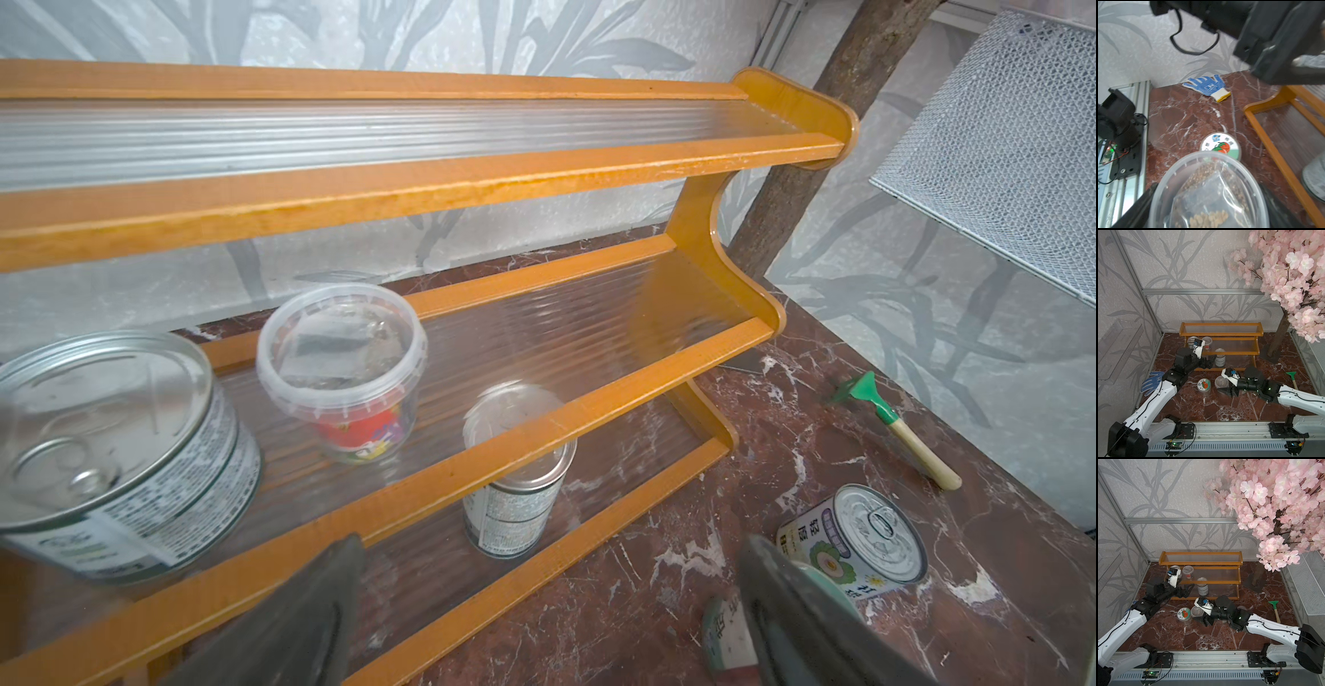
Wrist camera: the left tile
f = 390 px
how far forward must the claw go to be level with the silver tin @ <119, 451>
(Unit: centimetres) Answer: 3.9 centimetres
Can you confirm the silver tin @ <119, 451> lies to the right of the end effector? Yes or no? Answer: No
